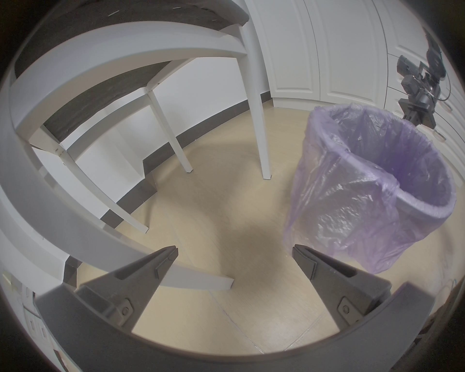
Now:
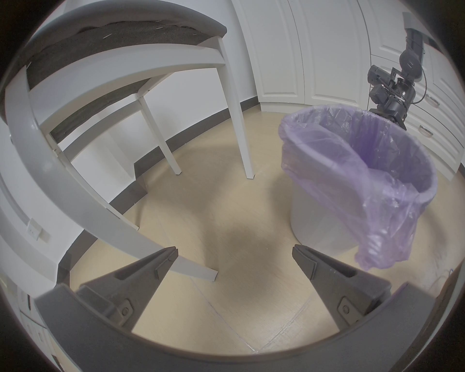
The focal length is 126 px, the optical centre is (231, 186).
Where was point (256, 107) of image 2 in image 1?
[268, 103]
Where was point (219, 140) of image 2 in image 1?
[232, 136]
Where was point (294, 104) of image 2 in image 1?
[309, 101]
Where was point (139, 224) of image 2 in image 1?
[149, 225]
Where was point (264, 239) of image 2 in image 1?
[283, 245]
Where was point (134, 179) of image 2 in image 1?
[143, 177]
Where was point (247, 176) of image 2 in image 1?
[263, 176]
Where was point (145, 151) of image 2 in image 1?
[154, 147]
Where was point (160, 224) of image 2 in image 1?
[171, 225]
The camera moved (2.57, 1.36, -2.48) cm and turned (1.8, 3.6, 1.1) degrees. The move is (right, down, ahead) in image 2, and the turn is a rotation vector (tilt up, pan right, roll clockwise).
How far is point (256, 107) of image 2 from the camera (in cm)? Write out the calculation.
Same point in image 1: (268, 103)
Lens distortion: too large to triangulate
Estimated depth ≈ 111.3 cm
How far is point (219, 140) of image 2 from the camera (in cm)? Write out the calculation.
Same point in image 1: (232, 136)
Lens distortion: small
Corrected for the turn = (232, 136) rotated by (-1.8, -3.6, -1.1) degrees = (223, 141)
Parallax in x = 223 - 219 = 4 px, too small to triangulate
Estimated depth ≈ 75.6 cm
